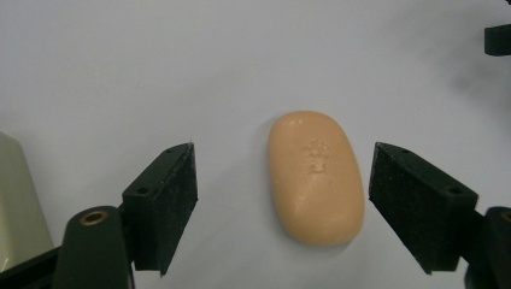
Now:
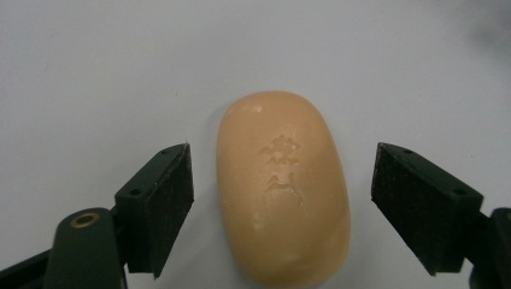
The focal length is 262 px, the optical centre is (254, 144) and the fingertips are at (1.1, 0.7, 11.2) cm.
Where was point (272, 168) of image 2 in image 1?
[311, 160]
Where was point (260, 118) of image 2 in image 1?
[301, 127]
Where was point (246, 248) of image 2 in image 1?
[292, 212]
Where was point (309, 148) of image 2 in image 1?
[335, 149]
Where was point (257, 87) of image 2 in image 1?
[293, 109]
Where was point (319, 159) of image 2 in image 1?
[343, 156]
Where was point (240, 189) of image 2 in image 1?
[288, 172]
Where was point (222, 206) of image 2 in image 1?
[273, 184]
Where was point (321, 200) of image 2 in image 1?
[345, 183]
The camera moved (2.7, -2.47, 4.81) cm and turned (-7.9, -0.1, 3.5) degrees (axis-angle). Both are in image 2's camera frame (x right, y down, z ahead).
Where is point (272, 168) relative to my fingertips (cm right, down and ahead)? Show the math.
In image 1: (311, 160)
Lens distortion: small
With the camera's turn undone = (311, 160) rotated by (7.9, 0.1, -3.5) degrees = (311, 120)
Disparity in y = 120 − 168 = -48 px
Pixels from centre = 120 − 144 = -24 px
Depth = (focal length × move down − pixels from centre × move ahead) / disparity = (262 × (-2.47) − (-24) × 4.81) / (-48) = (-647.14 − (-115.44)) / (-48) = -531.7 / (-48) = 11.1 cm
Right of the camera = (x − centre x) × depth / focal length = (272 − 254) × 11.1 / 262 = 0.8 cm
Down from the camera = (y − centre y) × depth / focal length = (168 − 144) × 11.1 / 262 = 1.0 cm
Offset = (right, down, depth) − fingertips = (0.8, 1.0, 11.1) − (1.1, 0.7, 11.2) = (-0.3, 0.3, -0.1) cm
Between the fingers? yes
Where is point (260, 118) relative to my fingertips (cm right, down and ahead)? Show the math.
In image 1: (301, 127)
Lens distortion: small
With the camera's turn undone = (301, 127) rotated by (7.9, 0.1, -3.5) degrees = (300, 87)
Disparity in x = 300 − 260 = 40 px
Pixels from centre = 300 − 254 = 46 px
Depth = (focal length × move right − pixels from centre × move ahead) / disparity = (262 × 2.7 − 46 × 4.81) / 40 = (707.4 − 221.26) / 40 = 486.14 / 40 = 12.2 cm
Right of the camera = (x − centre x) × depth / focal length = (260 − 254) × 12.2 / 262 = 0.3 cm
Down from the camera = (y − centre y) × depth / focal length = (118 − 144) × 12.2 / 262 = -1.2 cm
Offset = (right, down, depth) − fingertips = (0.3, -1.2, 12.2) − (1.1, 0.7, 11.2) = (-0.8, -1.9, 1.0) cm
Between the fingers? maybe
